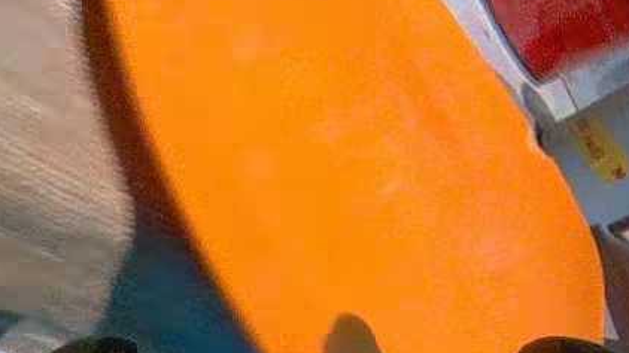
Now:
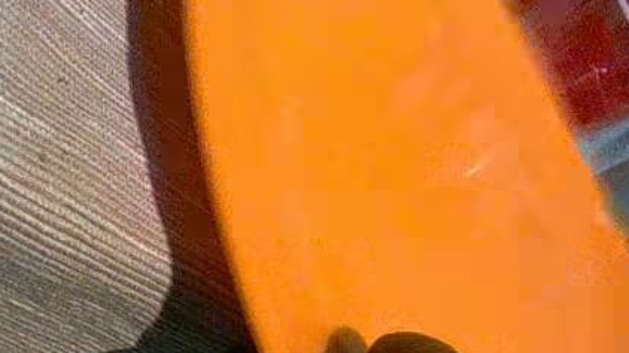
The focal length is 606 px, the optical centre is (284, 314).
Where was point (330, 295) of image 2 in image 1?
[293, 236]
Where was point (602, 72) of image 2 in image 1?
out of view
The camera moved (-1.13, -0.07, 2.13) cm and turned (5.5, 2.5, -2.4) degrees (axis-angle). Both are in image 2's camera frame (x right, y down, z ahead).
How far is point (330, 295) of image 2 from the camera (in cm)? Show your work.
In image 1: (293, 236)
Lens distortion: small
Corrected for the turn = (293, 236) rotated by (-5.5, -2.5, 2.4) degrees = (269, 294)
Shift in x = 269 - 330 = -61 px
Pixels from centre = 269 - 284 = -15 px
Depth = (focal length * move right - pixels from centre * move ahead) / shift = (606 * (-1.13) - (-15) * 2.13) / (-61) = (-684.78 - (-31.95)) / (-61) = -652.83 / (-61) = 10.7 cm
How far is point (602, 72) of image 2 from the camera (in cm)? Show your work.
In image 1: out of view, so can't triangulate
Estimated depth ≈ 37.8 cm
